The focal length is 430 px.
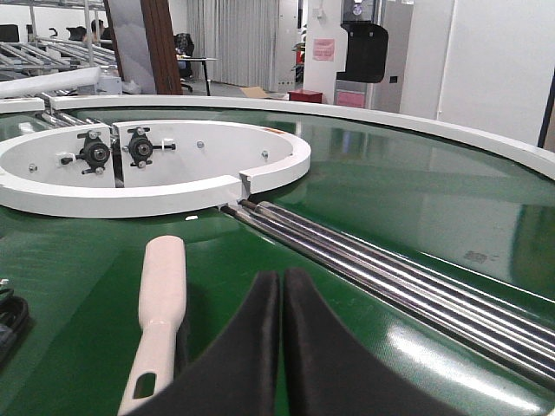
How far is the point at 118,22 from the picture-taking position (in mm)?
2177

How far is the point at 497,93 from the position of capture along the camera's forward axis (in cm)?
326.1

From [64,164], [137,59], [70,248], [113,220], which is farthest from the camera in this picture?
[137,59]

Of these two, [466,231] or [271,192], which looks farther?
[271,192]

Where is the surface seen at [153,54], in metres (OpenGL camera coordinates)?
(-0.577, 0.647, -1.996)

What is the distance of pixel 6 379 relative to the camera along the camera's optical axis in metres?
0.33

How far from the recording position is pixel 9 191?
624mm

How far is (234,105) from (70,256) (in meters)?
1.25

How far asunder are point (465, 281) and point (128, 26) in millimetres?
2065

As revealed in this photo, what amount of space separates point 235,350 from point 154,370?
184 millimetres

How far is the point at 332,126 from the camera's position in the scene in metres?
1.41

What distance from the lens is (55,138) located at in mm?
956

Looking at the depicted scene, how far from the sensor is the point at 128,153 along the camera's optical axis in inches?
43.52

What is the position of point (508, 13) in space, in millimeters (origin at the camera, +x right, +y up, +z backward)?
(1644, 1288, -3084)

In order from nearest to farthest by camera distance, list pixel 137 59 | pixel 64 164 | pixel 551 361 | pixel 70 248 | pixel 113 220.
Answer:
pixel 551 361 < pixel 70 248 < pixel 113 220 < pixel 64 164 < pixel 137 59

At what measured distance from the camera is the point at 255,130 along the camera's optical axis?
3.630 ft

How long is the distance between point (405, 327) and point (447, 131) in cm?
98.6

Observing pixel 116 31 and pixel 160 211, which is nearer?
pixel 160 211

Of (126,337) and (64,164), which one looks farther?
(64,164)

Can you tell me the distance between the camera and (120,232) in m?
0.58

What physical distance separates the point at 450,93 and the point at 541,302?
3361 millimetres

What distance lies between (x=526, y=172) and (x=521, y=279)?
520 mm

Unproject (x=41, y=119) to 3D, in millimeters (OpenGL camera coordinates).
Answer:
(-733, 232, -1340)
